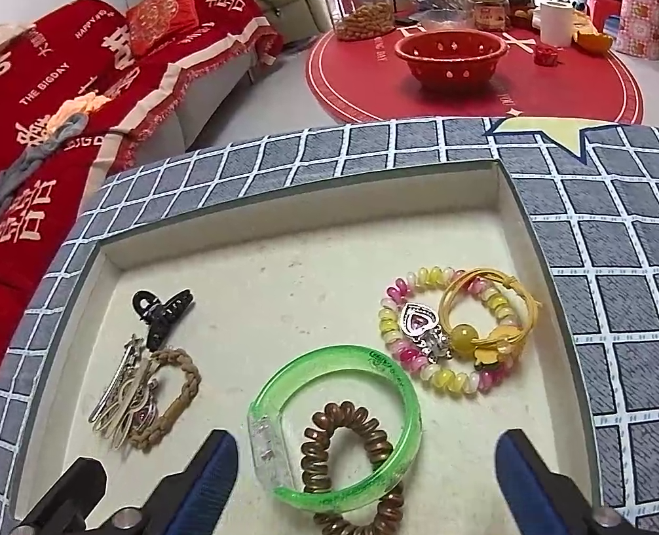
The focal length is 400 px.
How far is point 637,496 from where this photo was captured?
110 mm

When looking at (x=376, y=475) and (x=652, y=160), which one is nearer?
(x=376, y=475)

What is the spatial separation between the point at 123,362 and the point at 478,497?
8.21 inches

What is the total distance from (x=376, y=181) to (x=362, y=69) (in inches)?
23.92

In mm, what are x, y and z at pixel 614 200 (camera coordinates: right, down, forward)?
(185, -53, 216)

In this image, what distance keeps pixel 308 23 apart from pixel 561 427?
7.952 feet

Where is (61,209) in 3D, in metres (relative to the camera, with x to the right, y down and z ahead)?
(-0.644, -0.164, 0.814)

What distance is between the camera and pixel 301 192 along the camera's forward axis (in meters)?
0.241

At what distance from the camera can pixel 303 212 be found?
249mm

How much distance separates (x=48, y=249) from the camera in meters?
0.761

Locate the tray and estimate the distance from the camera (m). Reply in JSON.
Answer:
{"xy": [545, 304], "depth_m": 0.159}

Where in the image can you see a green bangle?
(336, 429)

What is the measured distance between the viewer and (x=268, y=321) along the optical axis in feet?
0.714

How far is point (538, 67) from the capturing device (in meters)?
0.610

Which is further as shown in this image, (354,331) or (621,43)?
(621,43)

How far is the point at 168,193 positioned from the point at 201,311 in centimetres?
17.6

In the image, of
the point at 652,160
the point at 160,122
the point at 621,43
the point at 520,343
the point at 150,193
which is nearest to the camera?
the point at 520,343

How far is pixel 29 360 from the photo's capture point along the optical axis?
27.4cm

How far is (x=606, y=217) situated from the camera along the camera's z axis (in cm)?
20.9
